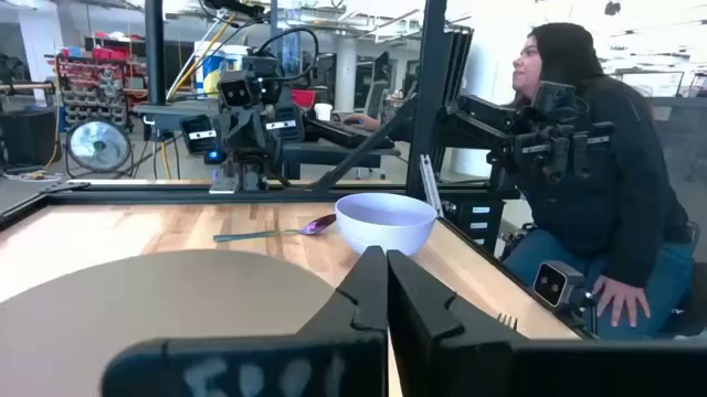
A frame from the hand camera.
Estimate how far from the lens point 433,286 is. approximately 3.1 inches
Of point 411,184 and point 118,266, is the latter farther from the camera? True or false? false
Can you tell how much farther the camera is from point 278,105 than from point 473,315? approximately 19.5 inches
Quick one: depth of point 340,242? approximately 20.8 inches
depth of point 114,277 approximately 14.6 inches
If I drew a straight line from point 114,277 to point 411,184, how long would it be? approximately 21.8 inches
